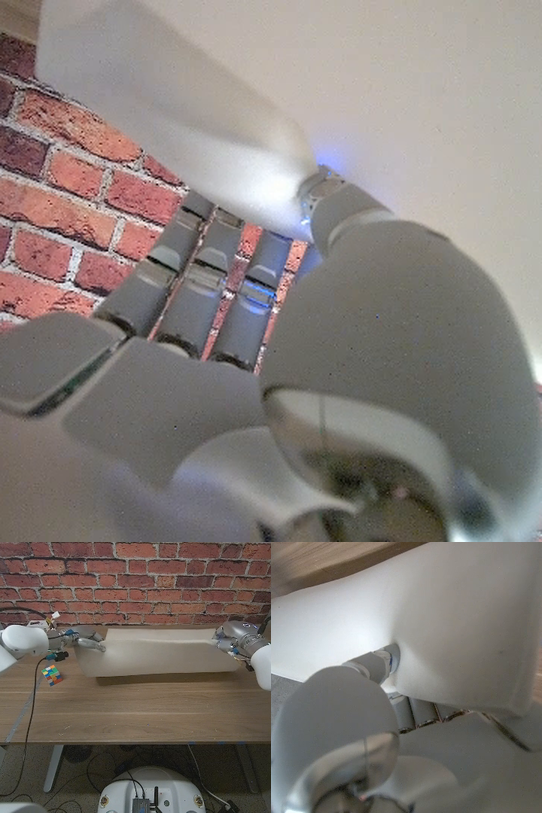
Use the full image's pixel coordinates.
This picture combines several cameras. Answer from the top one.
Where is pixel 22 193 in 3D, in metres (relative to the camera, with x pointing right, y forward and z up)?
(-0.405, 0.530, 0.116)

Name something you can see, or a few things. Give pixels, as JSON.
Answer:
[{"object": "foam", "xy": [476, 166]}]

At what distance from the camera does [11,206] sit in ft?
1.728

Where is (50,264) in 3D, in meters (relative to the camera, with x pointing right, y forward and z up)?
(-0.368, 0.542, 0.010)

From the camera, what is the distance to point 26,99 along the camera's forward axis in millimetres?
532

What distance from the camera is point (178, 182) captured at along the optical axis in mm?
591

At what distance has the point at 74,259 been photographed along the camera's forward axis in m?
0.552

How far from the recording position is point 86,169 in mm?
554

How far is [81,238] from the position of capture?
554mm

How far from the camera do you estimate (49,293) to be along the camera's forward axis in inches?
21.40

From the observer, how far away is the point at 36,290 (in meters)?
0.539

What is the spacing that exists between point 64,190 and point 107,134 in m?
0.113
